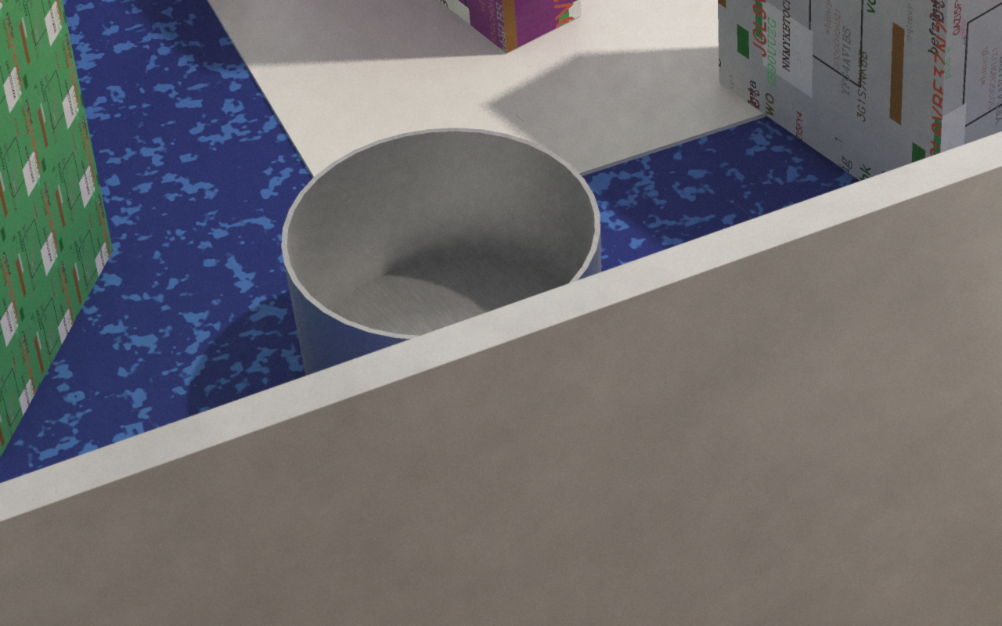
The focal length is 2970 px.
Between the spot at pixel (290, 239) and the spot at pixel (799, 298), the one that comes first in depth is the spot at pixel (799, 298).
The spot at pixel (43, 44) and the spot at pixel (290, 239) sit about 0.5 feet from each other.
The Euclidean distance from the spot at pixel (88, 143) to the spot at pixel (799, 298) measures 1.8 feet.
